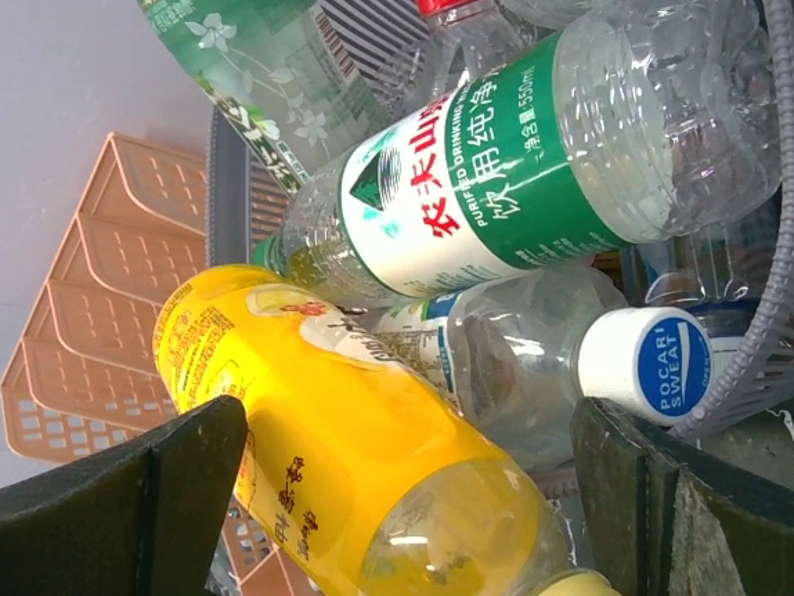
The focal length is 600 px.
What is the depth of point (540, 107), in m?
0.159
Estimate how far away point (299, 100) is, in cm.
25.2
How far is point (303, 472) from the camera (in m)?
0.135
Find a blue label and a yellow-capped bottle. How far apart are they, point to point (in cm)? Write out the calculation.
Blue label: pixel (674, 360), depth ~ 14.8 cm
Yellow-capped bottle: pixel (393, 501), depth ~ 12.0 cm
Difference in the image plane ~ 7.3 cm
Depth difference = 14.8 - 12.0 = 2.8 cm
Straight-line distance = sqrt(difference in the image plane**2 + depth difference**2) = sqrt(7.3**2 + 2.8**2) = 7.8 cm
